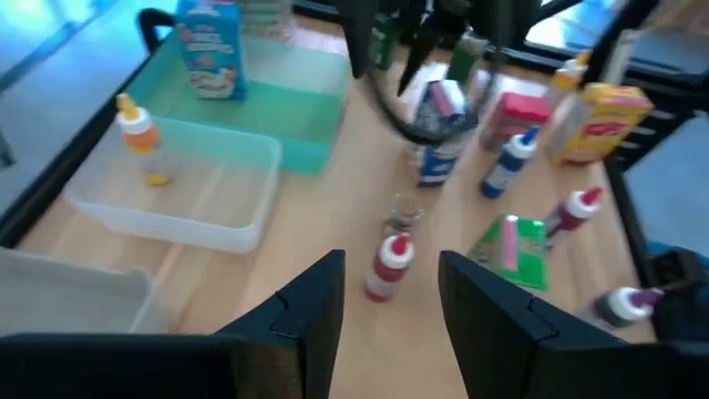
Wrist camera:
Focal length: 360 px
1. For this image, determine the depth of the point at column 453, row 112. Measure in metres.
0.395 metres.
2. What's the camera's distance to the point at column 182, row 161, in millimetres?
454 millimetres.
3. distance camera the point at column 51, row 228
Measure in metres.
0.381 metres.
